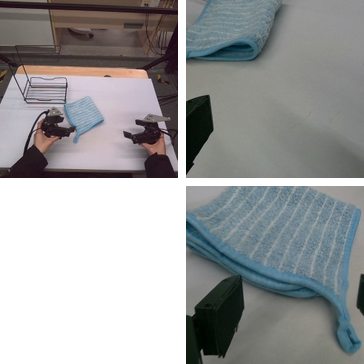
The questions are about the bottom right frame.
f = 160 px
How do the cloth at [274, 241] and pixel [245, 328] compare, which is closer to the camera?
Pixel [245, 328]
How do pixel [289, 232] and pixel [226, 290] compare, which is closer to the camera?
Pixel [226, 290]
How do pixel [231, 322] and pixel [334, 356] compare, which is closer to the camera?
Pixel [231, 322]
